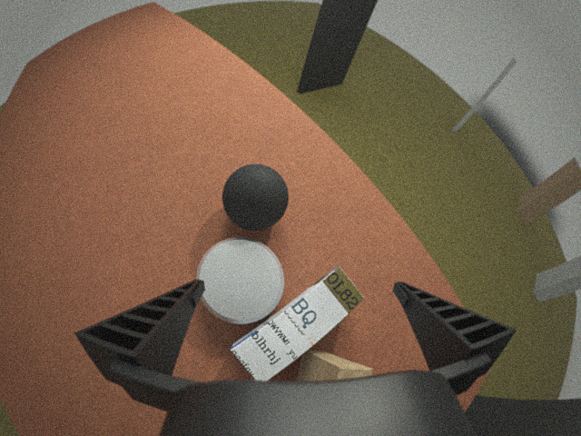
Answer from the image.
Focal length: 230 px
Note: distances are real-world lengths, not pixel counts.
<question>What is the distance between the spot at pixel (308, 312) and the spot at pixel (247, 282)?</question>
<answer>6.2 cm</answer>
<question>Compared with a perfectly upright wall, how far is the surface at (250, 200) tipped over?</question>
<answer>54 deg</answer>
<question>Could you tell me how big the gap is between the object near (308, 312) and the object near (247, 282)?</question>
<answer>0.5 cm</answer>
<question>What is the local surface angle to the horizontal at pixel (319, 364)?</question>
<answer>90 deg</answer>
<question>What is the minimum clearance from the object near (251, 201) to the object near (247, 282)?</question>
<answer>0.9 cm</answer>
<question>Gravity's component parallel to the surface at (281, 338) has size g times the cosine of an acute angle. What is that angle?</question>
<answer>90 deg</answer>
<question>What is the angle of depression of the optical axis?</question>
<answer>63 deg</answer>
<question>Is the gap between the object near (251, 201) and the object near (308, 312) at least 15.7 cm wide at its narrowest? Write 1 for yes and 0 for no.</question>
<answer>0</answer>
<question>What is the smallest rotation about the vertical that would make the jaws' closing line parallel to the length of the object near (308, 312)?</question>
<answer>39 deg</answer>
